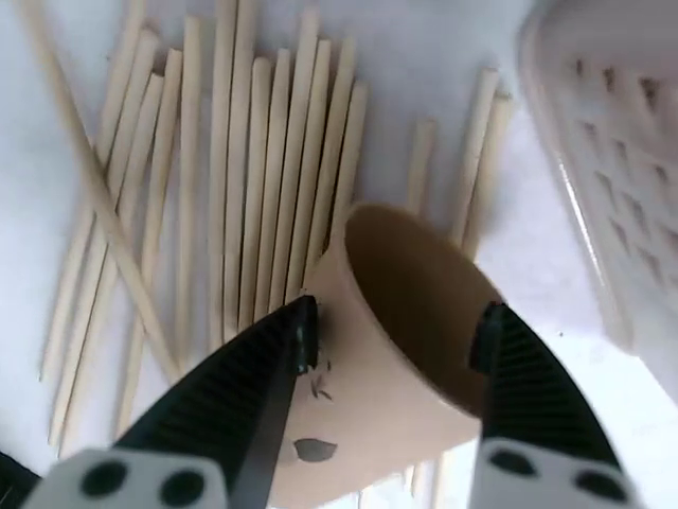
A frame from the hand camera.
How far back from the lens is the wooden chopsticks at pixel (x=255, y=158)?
16.6 cm
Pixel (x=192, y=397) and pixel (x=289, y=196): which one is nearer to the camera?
pixel (x=192, y=397)
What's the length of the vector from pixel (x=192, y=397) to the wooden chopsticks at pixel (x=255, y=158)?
9.3 cm
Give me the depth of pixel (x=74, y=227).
18.1 cm
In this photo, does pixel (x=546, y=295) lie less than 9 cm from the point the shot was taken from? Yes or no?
no
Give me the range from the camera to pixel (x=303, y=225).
17.6 cm
